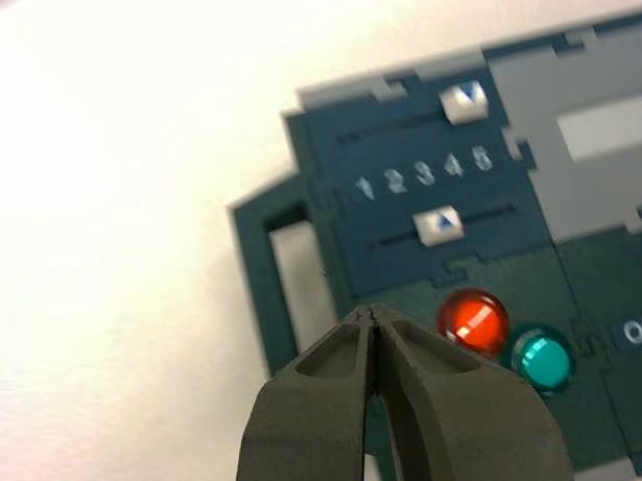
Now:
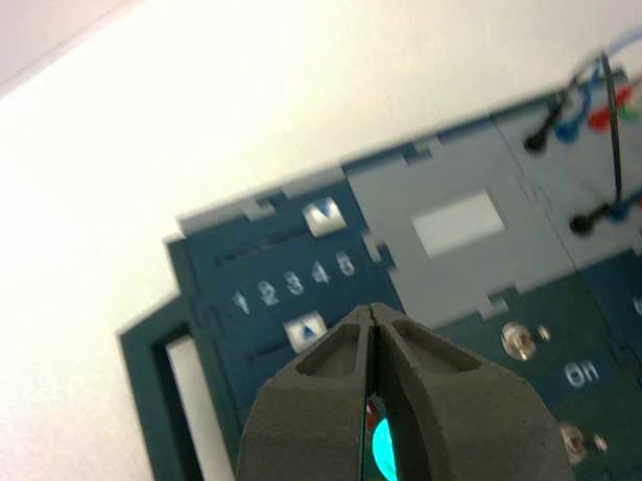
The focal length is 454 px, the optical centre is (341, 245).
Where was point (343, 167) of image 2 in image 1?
[485, 53]
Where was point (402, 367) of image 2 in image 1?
on the gripper
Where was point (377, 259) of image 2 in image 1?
[517, 157]
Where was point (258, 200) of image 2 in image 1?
[388, 80]
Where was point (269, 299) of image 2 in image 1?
[397, 188]
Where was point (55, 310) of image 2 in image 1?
[139, 191]
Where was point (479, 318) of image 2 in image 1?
[625, 233]
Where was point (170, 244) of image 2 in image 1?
[288, 118]
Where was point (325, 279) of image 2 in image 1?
[458, 172]
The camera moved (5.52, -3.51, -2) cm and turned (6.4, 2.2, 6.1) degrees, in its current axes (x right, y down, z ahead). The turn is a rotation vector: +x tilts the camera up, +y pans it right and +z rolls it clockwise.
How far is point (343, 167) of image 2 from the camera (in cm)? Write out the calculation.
Same point in image 1: (485, 53)
Lens distortion: small
Without the rotation = (485, 53) rotated by (-6.4, -2.2, -6.1) degrees = (443, 99)
Disparity in x = 443 − 343 = 100 px
Pixels from centre = 443 − 341 = 102 px
Depth = (focal length × move right − pixels from centre × move ahead) / disparity = (454 × 5.52 − 102 × (-2)) / 100 = (2506.08 − (-204)) / 100 = 2710.08 / 100 = 27.1 cm
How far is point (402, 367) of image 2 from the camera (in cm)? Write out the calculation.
Same point in image 1: it moves with the camera, so can't triangulate
Depth ≈ 9.7 cm
